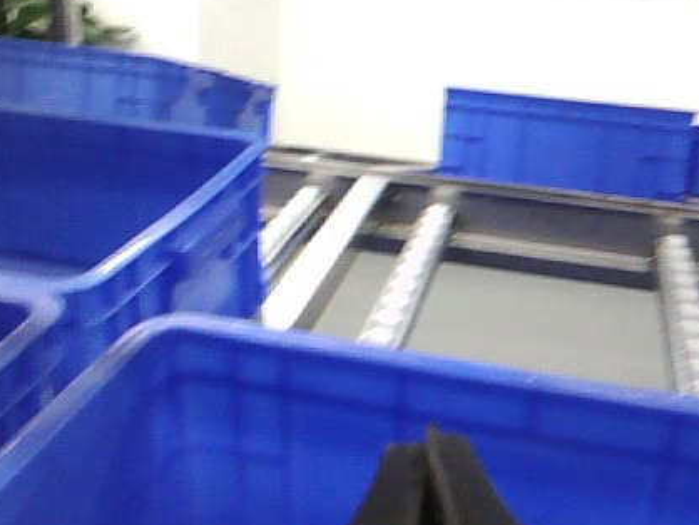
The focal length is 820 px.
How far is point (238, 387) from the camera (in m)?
0.443
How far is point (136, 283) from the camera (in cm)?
51.3
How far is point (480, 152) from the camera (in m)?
1.283
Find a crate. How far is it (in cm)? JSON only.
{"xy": [500, 137], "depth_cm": 127.2}
